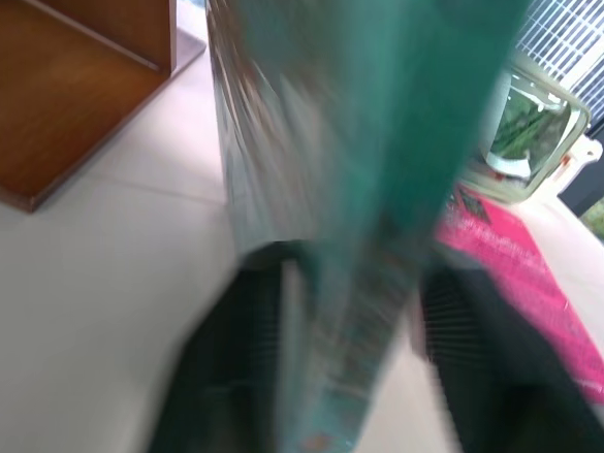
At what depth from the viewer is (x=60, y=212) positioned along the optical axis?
18.3cm

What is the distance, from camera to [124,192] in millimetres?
211

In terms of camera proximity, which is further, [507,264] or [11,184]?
[507,264]

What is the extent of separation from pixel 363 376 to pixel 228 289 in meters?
0.043

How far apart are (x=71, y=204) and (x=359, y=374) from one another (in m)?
0.156

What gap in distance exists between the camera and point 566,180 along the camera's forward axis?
19.57 inches

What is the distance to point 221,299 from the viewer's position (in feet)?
0.274

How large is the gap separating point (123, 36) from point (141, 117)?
0.066m

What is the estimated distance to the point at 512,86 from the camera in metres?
0.378

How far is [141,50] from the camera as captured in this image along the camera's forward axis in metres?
0.286

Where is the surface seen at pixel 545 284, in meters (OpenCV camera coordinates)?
(0.208, 0.050, 0.340)

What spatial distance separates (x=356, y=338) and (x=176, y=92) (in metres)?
0.268

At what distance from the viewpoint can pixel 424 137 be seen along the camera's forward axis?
0.069m

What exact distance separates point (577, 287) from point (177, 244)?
36.5 cm

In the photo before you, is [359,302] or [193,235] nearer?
[359,302]

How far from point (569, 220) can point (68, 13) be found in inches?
23.18

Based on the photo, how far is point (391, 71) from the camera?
0.224 feet

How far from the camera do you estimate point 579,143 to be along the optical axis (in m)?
0.463

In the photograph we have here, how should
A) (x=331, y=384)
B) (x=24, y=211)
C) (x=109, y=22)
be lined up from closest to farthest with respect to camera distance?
(x=331, y=384) → (x=24, y=211) → (x=109, y=22)

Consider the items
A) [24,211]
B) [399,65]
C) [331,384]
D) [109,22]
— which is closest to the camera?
[399,65]

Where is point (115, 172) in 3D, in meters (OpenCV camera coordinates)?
(-0.099, -0.029, 0.217)

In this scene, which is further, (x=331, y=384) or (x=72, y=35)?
(x=72, y=35)

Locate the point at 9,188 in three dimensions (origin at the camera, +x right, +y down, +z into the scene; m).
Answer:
(-0.123, -0.016, 0.172)
